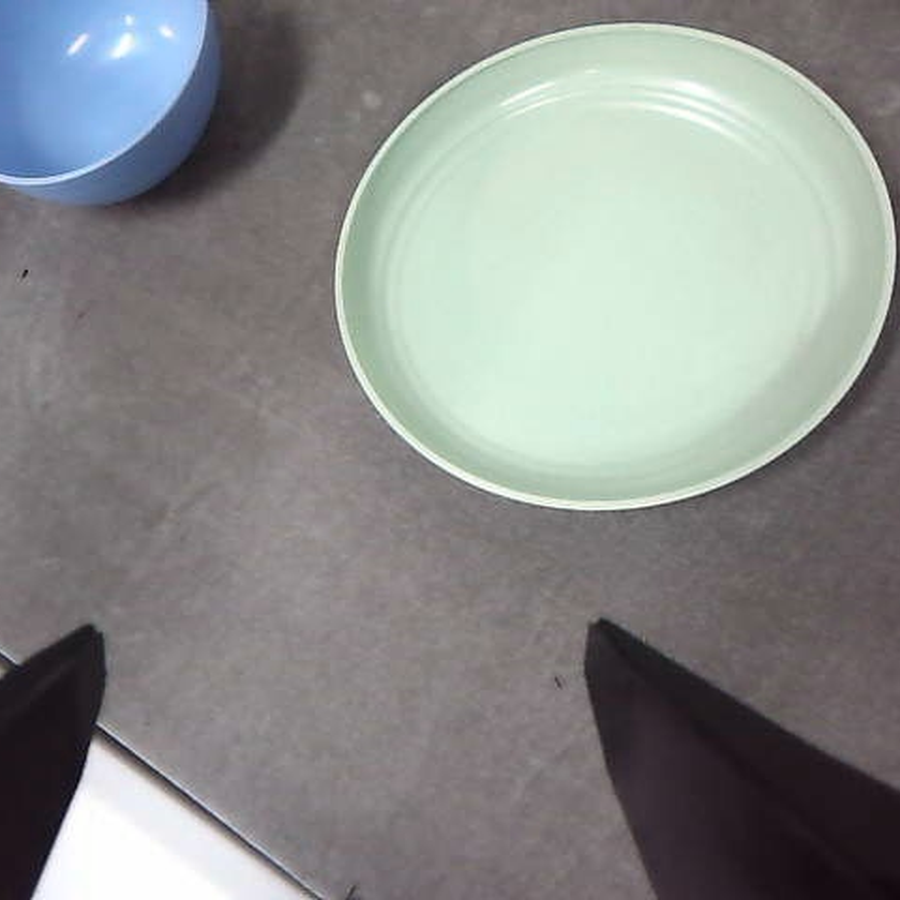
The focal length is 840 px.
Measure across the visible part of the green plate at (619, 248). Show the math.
Real size ≈ 20.0 cm
Opposite edges: (338, 266), (893, 266)
Size in pixels = 893 - 338 = 555 px
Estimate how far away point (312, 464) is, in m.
0.35
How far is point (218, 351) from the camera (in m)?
0.38
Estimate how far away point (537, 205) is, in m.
0.36
